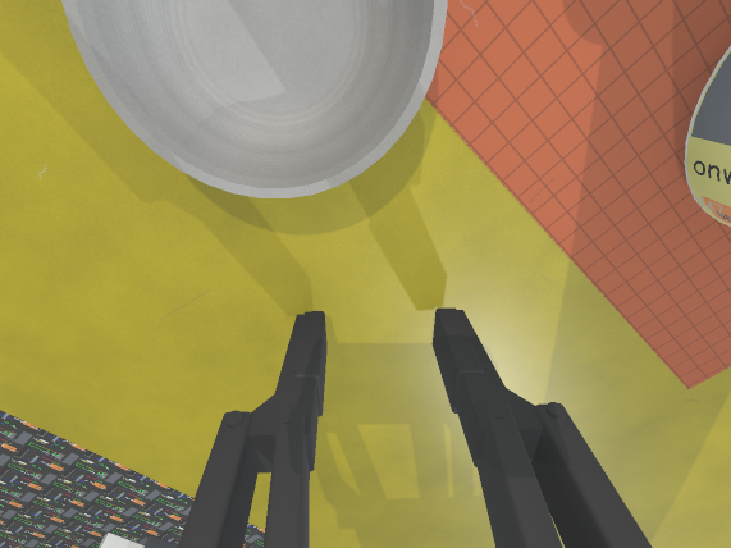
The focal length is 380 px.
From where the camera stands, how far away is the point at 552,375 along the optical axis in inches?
7.10

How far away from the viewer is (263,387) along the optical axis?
17.3 cm

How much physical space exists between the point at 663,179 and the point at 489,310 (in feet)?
0.244

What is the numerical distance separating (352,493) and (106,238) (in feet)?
0.616

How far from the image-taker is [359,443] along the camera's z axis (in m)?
0.198

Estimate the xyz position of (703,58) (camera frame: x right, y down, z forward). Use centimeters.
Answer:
(10.0, -6.4, 11.3)

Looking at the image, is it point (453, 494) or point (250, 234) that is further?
point (453, 494)

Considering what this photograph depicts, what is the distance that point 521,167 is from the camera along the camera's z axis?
126mm

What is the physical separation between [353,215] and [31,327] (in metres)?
0.138

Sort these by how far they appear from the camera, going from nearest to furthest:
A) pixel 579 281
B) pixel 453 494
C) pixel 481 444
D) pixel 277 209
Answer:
pixel 481 444 → pixel 277 209 → pixel 579 281 → pixel 453 494

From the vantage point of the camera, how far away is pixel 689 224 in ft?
0.466

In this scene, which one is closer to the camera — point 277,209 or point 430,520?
point 277,209

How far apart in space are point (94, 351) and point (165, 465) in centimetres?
8.1

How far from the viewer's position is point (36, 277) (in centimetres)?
13.6

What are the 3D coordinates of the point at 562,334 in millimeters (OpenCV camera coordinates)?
(86, 26, 167)

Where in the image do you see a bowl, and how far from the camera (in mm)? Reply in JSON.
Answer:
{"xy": [260, 59], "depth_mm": 101}

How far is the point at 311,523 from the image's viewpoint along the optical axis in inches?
9.30

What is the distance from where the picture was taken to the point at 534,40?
107 mm
